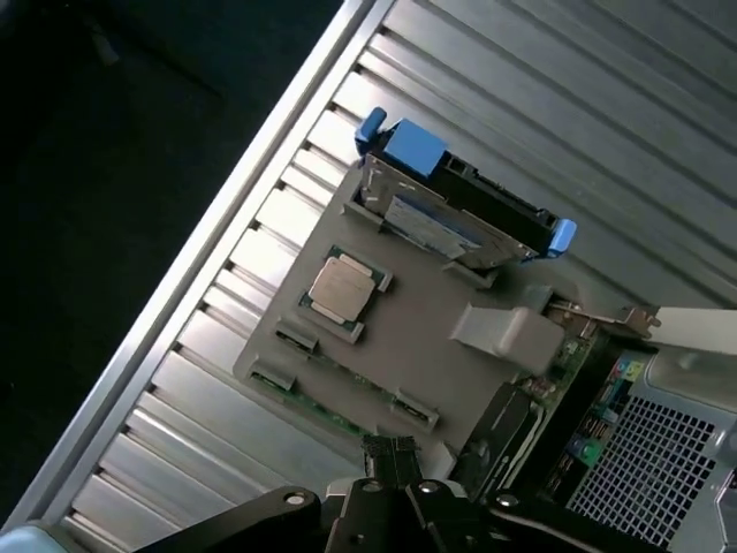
Check which of the point at (553, 466) and the point at (204, 129) is farther from the camera. the point at (204, 129)
how far is it the ram near (331, 416) to the point at (116, 277)
Report lengths in inches. ~42.8 in
Between the point at (317, 532) and the holder near (425, 333), how far is it? Report lengths in inches. ~11.0 in
I'd like the distance from the camera to the ram near (331, 416). Report lengths in inches. ~13.8 in
Of the holder near (425, 333) and the point at (116, 277), which has the smaller depth? the holder near (425, 333)
Which object lies further away from the lens, the point at (317, 532) or the point at (689, 166)? the point at (689, 166)
